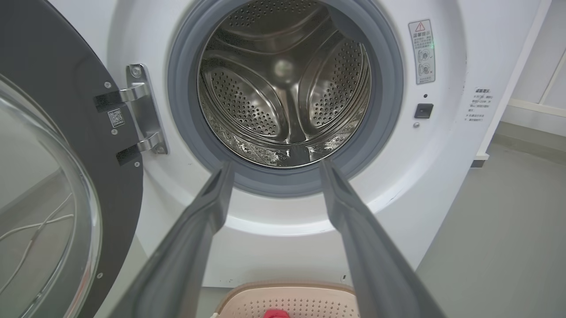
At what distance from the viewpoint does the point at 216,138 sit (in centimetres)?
44.0

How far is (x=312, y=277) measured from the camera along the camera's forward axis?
0.510 m

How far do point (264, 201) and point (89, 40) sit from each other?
356 millimetres

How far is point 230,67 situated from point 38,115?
54.1 centimetres

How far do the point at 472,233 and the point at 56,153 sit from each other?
1.023 meters

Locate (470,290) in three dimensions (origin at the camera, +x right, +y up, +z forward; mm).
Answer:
(498, -364, 544)

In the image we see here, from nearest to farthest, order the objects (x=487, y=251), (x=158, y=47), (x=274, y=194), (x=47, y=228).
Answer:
(x=47, y=228) → (x=158, y=47) → (x=274, y=194) → (x=487, y=251)

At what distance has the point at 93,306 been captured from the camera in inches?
10.21

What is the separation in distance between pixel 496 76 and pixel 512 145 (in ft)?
4.855

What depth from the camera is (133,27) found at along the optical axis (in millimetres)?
279

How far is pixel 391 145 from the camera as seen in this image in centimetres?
35.6

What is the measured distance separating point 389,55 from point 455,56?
3.35 inches

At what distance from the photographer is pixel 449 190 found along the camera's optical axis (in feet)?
1.219

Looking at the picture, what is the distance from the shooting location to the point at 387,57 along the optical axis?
0.287m

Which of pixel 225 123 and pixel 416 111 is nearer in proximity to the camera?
pixel 416 111

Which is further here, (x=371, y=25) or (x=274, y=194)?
(x=274, y=194)

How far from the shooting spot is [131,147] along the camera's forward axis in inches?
12.09

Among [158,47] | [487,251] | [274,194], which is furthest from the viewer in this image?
[487,251]

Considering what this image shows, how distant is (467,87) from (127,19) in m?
0.456

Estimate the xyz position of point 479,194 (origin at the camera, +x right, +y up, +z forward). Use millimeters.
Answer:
(828, -178, 879)

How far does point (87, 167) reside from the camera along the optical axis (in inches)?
9.75

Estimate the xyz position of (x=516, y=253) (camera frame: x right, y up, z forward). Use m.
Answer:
(0.730, -0.314, 0.631)
